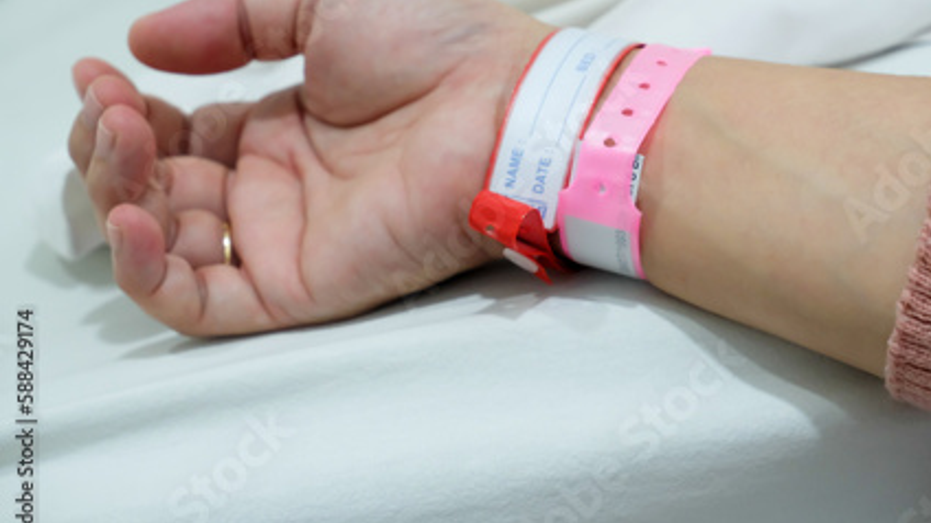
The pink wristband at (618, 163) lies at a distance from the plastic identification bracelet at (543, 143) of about 2.1 centimetres.
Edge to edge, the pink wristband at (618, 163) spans 1.7 centimetres.
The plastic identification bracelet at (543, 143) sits 34.1 centimetres from the camera.
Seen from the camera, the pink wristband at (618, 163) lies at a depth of 33.2 centimetres.
